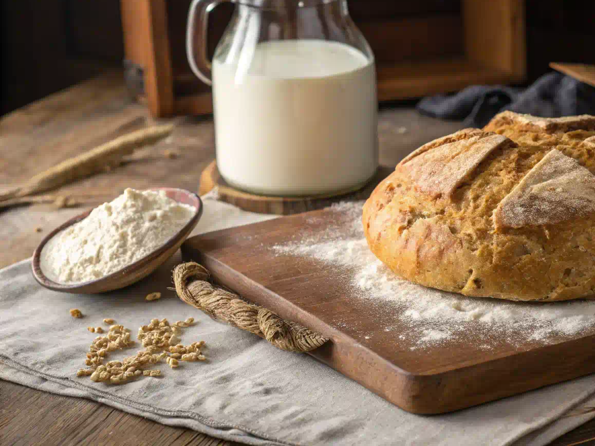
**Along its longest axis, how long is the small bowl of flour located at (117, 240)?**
11.5 cm

